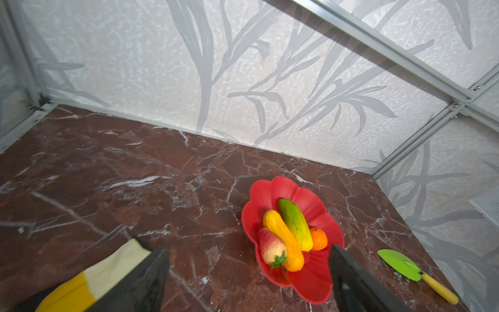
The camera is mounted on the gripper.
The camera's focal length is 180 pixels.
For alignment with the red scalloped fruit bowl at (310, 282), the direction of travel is right.
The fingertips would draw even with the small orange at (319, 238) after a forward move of 21 centimetres.
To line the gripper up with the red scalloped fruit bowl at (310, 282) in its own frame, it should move 12 centimetres right and 27 centimetres down.
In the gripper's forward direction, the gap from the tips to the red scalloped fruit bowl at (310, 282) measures 14 centimetres.
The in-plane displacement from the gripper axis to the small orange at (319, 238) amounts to 16 centimetres right and 25 centimetres down.
